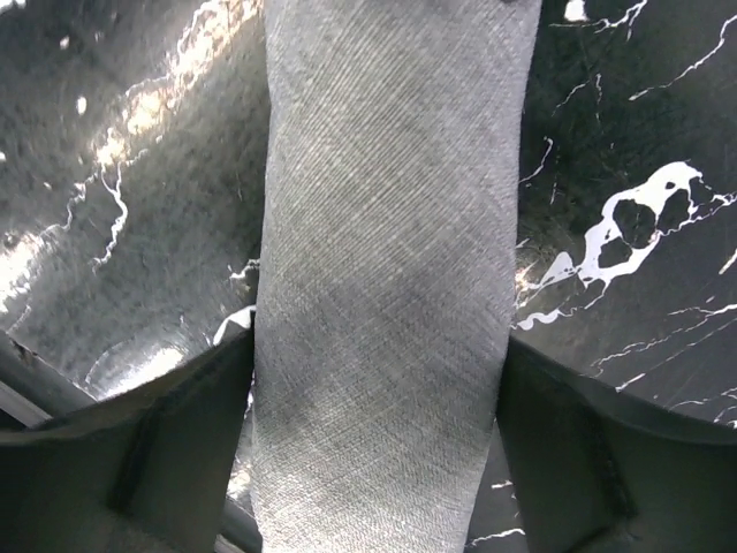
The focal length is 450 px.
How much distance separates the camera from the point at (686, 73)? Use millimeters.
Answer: About 118 millimeters.
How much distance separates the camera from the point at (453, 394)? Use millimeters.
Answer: About 116 millimeters.
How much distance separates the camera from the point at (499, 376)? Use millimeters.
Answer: About 121 millimeters.
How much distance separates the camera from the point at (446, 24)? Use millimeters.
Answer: About 96 millimeters.
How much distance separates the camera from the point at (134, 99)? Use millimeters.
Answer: About 122 millimeters.
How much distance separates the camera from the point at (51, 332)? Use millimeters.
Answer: About 151 millimeters.
